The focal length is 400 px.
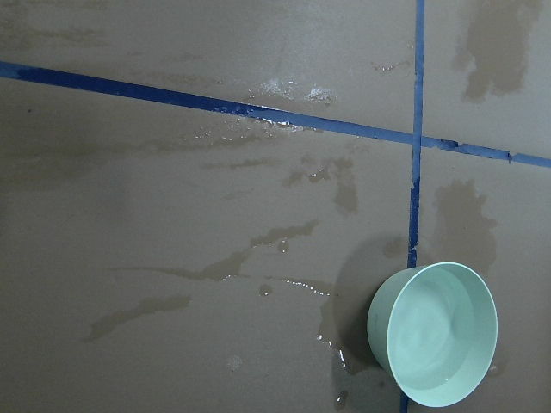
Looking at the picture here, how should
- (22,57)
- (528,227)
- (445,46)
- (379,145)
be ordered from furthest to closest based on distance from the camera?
(528,227) > (445,46) > (379,145) > (22,57)

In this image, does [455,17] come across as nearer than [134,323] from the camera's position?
No

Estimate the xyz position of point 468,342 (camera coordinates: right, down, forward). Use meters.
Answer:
(0.178, 0.123, 0.369)

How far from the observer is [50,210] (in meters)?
0.264

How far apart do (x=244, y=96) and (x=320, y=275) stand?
0.524 ft

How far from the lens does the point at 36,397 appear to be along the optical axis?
25.9cm

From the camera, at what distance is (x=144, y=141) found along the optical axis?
287 mm

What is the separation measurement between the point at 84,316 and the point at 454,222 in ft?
1.101

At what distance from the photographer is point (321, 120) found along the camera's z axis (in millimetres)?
342

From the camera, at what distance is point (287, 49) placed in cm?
33.2

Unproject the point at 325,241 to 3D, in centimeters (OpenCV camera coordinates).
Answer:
(4.2, 2.8, 34.1)

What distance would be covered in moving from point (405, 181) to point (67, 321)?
0.983 feet

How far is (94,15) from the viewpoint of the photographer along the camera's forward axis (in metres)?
0.276

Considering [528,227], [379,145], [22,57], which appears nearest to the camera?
[22,57]

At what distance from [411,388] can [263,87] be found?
28.1cm

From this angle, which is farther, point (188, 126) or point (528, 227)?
point (528, 227)

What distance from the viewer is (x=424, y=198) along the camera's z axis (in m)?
0.383

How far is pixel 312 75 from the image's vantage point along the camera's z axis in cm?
33.9

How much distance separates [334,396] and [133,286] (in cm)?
19.2

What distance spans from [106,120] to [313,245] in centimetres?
18.5

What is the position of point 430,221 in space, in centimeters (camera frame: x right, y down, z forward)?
(14.9, 1.2, 38.5)

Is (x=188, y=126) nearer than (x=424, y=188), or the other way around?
(x=188, y=126)

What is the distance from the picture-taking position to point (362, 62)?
0.359m
